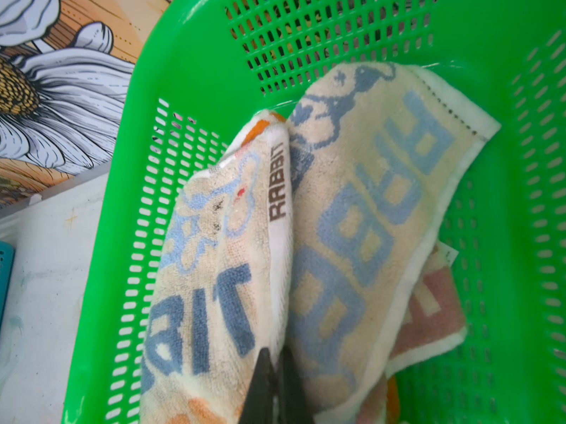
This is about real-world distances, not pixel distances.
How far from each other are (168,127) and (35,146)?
12.54 inches

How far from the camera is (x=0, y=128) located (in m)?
0.300

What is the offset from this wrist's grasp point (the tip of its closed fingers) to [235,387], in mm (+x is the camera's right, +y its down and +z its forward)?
(-16, 13, 3)

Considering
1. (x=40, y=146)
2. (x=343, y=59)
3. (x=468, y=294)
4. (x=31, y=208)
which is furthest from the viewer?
(x=31, y=208)

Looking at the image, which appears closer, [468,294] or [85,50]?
[468,294]

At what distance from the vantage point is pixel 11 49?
0.213m

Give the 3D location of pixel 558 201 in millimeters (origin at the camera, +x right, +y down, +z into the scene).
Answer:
(129, -5, 117)

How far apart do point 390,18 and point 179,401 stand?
24.4 centimetres

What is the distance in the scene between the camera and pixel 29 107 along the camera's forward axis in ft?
0.896

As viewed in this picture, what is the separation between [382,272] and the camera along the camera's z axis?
110 mm

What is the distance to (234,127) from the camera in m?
0.227

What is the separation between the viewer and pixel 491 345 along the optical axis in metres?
0.133

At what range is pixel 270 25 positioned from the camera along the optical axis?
17.5 cm

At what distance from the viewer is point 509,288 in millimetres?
135

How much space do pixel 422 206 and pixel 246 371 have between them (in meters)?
0.114

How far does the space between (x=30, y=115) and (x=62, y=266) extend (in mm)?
194

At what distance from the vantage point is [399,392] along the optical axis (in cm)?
14.5

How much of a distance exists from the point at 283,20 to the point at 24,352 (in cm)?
52.4

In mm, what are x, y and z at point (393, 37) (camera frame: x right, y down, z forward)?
(75, -111, 172)

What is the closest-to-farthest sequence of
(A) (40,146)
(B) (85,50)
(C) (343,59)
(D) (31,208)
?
(C) (343,59) → (B) (85,50) → (A) (40,146) → (D) (31,208)

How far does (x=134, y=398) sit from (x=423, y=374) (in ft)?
0.589

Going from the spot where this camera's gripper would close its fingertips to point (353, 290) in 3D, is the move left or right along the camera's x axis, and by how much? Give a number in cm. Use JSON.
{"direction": "right", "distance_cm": 3.4}

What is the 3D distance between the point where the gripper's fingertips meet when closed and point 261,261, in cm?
3.7

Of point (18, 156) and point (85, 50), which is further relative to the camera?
point (18, 156)

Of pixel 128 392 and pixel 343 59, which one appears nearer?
pixel 128 392

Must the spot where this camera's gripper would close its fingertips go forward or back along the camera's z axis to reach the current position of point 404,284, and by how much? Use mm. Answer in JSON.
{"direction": "forward", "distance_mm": 20}

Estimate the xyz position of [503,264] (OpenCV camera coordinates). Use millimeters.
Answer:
(125, 28, 139)
